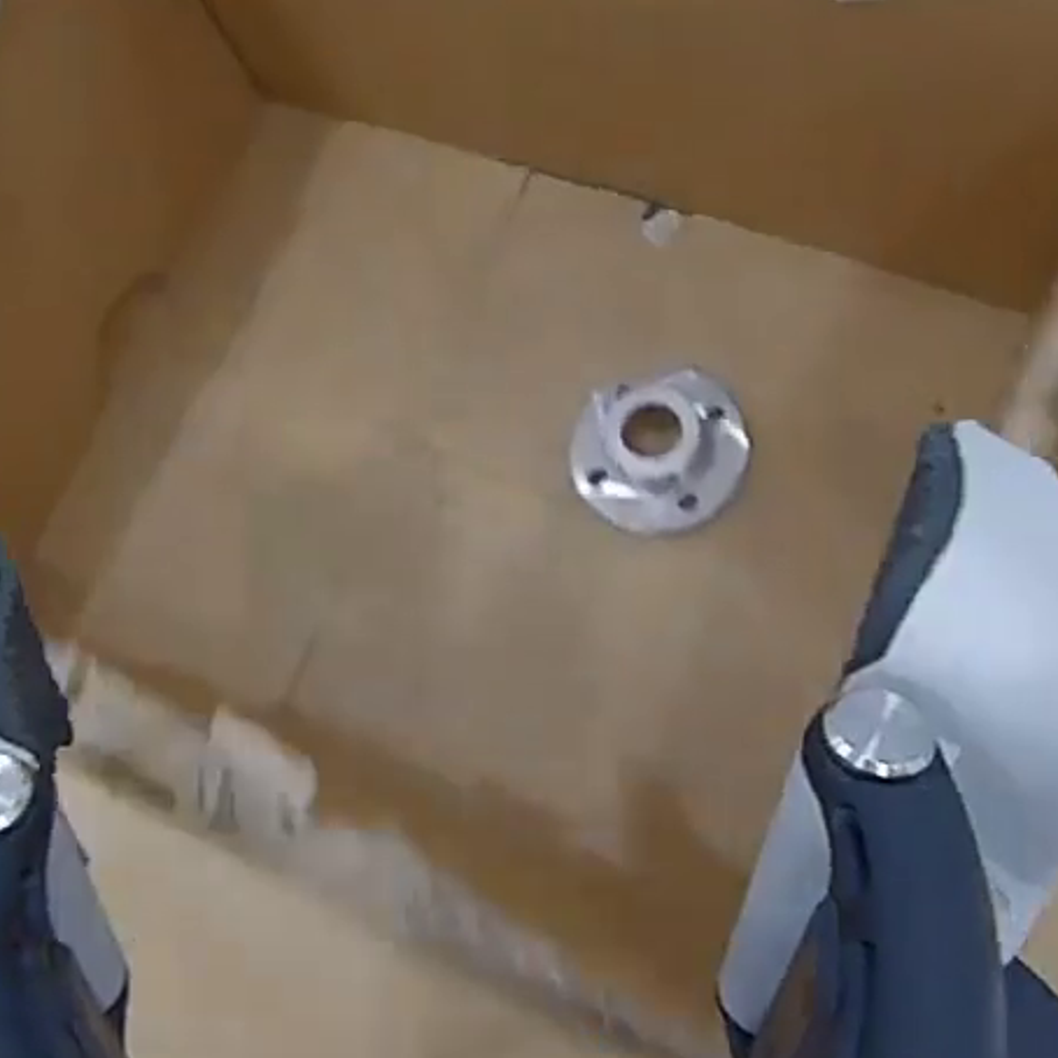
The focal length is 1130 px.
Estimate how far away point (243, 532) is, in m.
0.389
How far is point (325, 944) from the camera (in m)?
0.199
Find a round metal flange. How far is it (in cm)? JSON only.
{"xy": [658, 455], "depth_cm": 36.0}
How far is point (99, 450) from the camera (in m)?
0.398
